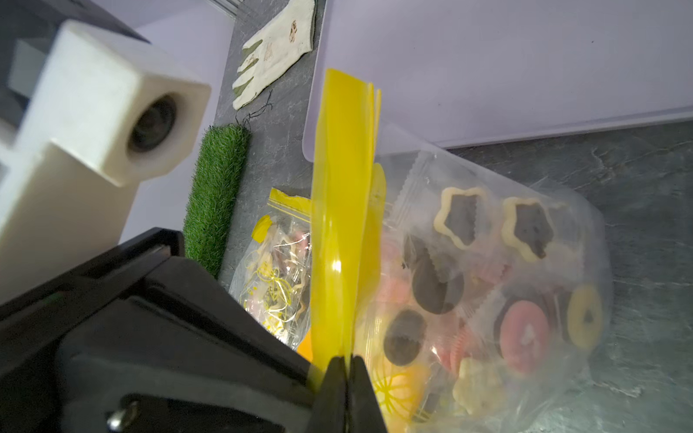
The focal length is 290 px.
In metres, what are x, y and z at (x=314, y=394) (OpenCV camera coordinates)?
(-0.010, 0.052, 0.092)

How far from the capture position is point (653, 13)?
7.08 inches

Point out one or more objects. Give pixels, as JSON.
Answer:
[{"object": "cookies", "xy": [523, 329]}, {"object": "clear ziploc bag", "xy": [554, 235]}]

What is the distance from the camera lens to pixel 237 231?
0.515 meters

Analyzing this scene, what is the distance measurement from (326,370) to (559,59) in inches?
9.86

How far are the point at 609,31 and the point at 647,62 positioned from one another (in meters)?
0.032

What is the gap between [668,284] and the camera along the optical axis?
0.161 m

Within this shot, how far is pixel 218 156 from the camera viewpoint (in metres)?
0.543

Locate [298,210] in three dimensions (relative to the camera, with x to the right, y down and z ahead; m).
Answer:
(-0.060, -0.008, 0.362)

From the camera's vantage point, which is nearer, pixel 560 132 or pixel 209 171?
pixel 560 132

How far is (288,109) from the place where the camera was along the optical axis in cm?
46.6

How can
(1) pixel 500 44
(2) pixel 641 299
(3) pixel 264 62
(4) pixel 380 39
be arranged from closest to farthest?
(2) pixel 641 299 → (1) pixel 500 44 → (4) pixel 380 39 → (3) pixel 264 62

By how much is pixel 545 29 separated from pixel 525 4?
3.1 centimetres

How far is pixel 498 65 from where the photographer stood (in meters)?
0.240

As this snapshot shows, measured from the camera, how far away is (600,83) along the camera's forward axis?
0.632 feet

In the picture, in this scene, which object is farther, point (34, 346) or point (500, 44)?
point (500, 44)

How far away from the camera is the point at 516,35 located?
235 millimetres

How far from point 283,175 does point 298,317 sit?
208mm
